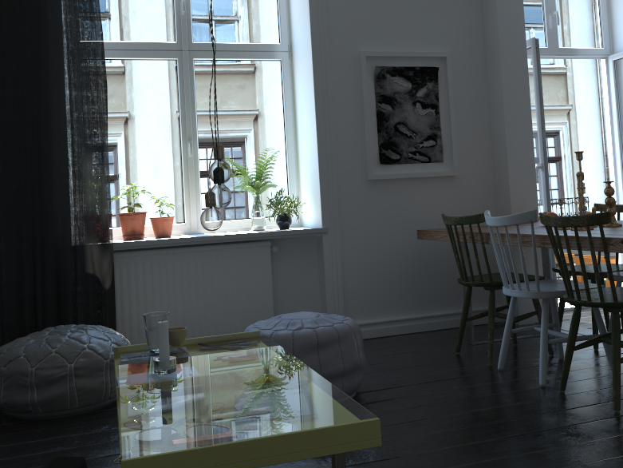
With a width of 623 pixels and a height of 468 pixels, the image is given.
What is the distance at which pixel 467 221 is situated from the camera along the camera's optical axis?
3.87 m

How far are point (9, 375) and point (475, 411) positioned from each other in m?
2.12

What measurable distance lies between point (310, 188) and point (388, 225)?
0.60 meters

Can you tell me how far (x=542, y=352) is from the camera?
339 centimetres

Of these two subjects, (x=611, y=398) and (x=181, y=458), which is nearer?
(x=181, y=458)

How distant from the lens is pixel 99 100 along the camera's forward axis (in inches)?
164

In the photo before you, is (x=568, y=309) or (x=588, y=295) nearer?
(x=588, y=295)

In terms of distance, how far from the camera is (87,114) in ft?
13.7

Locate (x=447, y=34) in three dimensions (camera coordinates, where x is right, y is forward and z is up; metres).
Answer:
(0.99, 4.97, 1.44)

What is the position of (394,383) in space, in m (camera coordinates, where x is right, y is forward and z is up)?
(0.42, 3.62, -0.75)

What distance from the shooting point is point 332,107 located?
15.5 ft

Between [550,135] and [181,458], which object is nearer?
[181,458]

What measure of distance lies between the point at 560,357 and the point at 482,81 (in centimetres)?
214

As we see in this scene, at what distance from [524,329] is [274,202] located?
1.88m

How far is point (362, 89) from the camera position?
15.7ft

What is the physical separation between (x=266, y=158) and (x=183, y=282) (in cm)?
115

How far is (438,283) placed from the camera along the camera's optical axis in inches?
196

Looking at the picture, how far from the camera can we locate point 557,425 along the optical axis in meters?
2.83

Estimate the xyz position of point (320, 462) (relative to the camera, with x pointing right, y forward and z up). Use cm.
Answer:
(3, 261, -82)

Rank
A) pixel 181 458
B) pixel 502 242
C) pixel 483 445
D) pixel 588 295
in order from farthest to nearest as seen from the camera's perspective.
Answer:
pixel 502 242 → pixel 588 295 → pixel 483 445 → pixel 181 458

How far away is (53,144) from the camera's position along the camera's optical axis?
4128mm

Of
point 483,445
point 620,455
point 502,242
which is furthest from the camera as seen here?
point 502,242

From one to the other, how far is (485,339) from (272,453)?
3.08m
